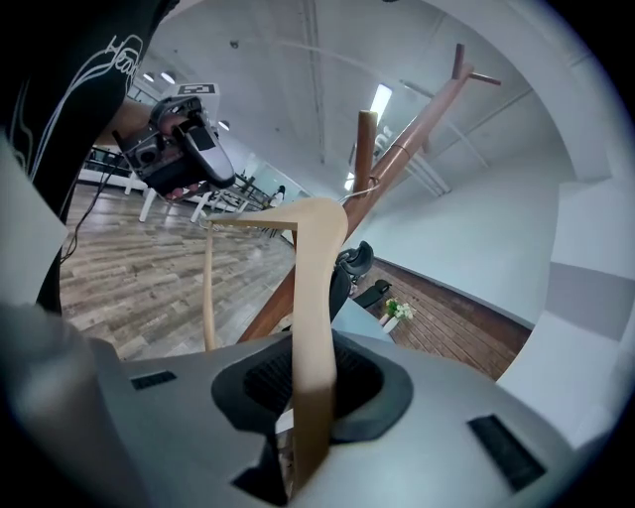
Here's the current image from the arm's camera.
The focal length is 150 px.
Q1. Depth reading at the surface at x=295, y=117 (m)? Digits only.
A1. 3.25

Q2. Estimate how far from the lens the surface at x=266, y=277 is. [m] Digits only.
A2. 2.30

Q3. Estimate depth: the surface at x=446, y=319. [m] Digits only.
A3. 0.85

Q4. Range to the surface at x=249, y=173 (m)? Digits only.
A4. 4.70

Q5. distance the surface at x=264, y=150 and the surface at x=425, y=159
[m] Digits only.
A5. 4.73

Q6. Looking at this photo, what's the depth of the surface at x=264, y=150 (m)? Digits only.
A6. 4.30

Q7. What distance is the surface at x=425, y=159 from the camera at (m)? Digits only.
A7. 1.87

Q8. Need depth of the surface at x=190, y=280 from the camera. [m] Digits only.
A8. 1.16

